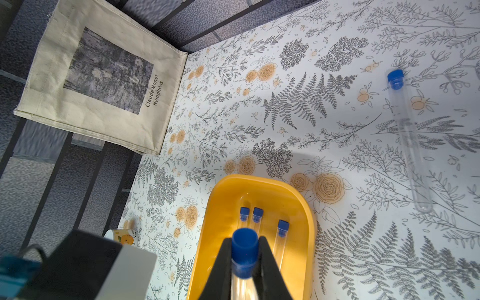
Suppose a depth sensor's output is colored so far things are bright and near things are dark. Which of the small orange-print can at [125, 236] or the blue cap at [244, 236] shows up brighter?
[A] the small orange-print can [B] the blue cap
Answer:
A
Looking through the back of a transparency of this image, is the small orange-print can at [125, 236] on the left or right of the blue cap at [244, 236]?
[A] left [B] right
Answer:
B
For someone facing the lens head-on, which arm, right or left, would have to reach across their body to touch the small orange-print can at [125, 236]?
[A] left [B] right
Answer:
A
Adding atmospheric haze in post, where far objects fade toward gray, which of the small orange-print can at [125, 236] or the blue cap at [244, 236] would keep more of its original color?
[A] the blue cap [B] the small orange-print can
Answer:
A
